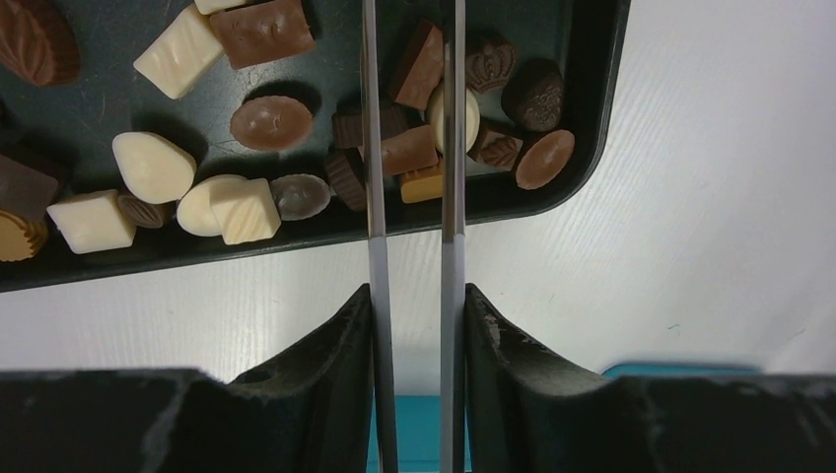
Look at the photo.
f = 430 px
Query: Would panning the wrist camera slightly left bring the black tray at column 71, row 117 nearer the image centre?
Result: yes
Query: Would lifting the chocolate at column 262, row 32 straight up in the picture leave it on the left side of the image?
Result: yes
